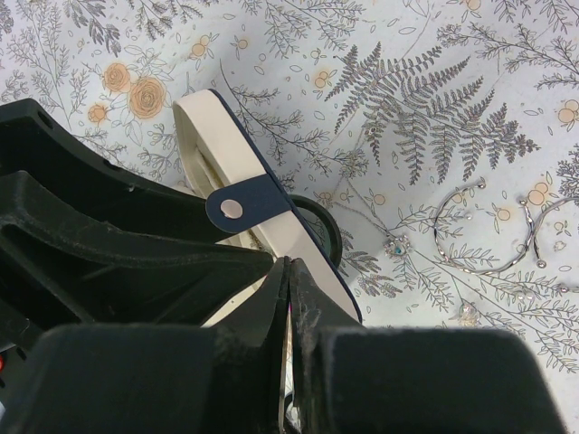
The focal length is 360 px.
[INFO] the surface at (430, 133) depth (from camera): 26.6 centimetres
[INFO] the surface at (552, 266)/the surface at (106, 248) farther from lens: the surface at (552, 266)
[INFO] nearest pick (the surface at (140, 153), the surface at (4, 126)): the surface at (4, 126)
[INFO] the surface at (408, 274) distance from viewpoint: 26.8 centimetres
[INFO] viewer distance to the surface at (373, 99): 27.6 centimetres
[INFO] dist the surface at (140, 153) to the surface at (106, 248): 23.2 centimetres
